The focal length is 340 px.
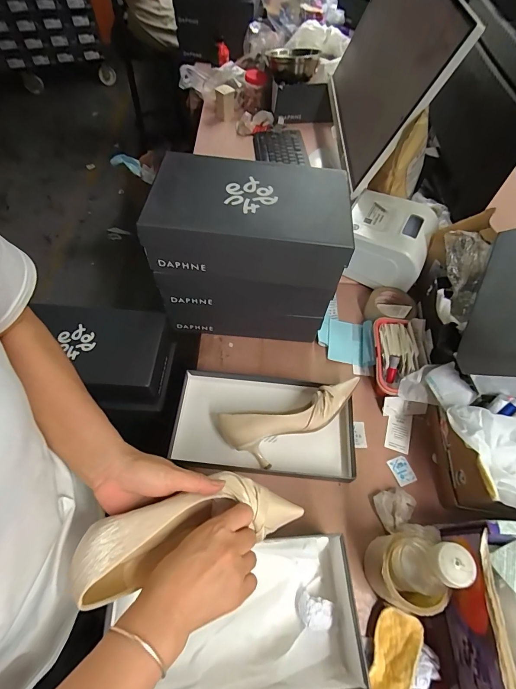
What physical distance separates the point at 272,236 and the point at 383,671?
22.74 inches

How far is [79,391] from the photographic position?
36.8cm

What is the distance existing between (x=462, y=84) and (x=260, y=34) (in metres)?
0.79

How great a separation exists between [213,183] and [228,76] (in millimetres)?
772

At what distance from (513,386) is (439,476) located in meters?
0.20

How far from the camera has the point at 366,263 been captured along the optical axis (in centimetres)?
74.1

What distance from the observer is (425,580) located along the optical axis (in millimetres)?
400

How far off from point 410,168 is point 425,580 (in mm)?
799

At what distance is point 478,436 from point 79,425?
19.68 inches

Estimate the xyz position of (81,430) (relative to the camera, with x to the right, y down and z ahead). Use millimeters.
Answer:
(-180, 88, 349)

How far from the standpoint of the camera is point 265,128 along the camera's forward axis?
105.0 centimetres

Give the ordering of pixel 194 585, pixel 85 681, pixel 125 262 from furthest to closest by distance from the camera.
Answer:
pixel 125 262, pixel 194 585, pixel 85 681

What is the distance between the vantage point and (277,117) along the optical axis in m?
1.06

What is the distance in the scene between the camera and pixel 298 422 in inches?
21.65

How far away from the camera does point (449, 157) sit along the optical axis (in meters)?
0.84

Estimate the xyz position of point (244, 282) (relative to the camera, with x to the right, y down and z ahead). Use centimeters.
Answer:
(-2.1, -9.8, 53.8)

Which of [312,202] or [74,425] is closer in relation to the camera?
[74,425]

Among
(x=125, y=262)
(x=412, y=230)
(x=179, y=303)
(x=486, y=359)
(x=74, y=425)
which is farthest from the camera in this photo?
(x=125, y=262)

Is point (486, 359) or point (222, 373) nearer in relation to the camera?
point (486, 359)

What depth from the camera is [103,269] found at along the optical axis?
1656 millimetres

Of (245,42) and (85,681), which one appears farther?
(245,42)

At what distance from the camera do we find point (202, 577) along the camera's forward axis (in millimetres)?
308

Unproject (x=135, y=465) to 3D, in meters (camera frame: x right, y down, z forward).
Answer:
(-0.121, 0.120, 0.339)
